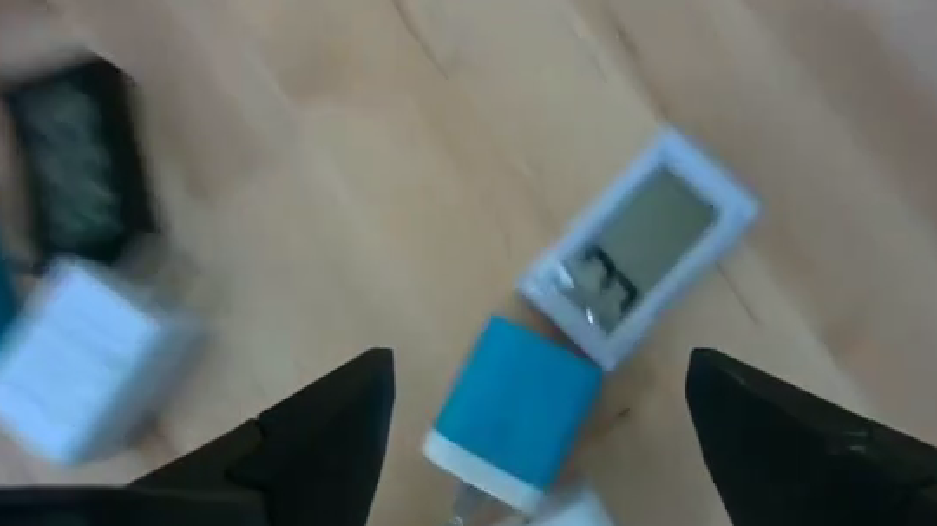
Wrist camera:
What's the depth to the blue block @ <516, 410>?
[A] 9 inches
[B] 5 inches
B
From the camera, how far is the white block @ <85, 363>?
[A] 4 inches
[B] 9 inches
[C] 6 inches
[D] 2 inches
C
